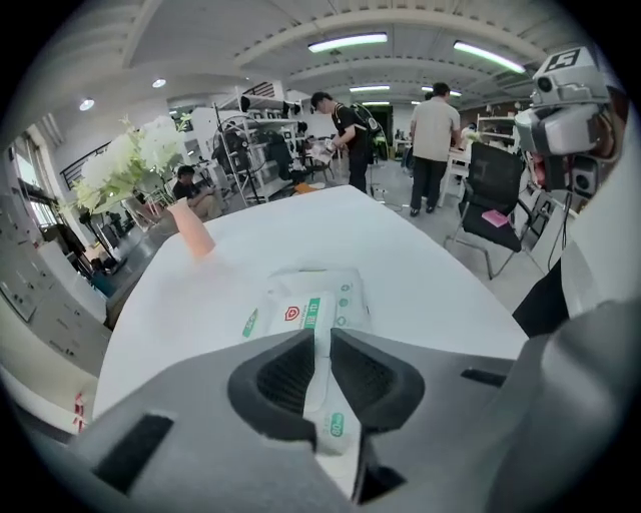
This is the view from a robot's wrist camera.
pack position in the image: column 305, row 301
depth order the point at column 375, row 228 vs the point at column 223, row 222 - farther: the point at column 223, row 222
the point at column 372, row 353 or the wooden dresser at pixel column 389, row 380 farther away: no wooden dresser in this image
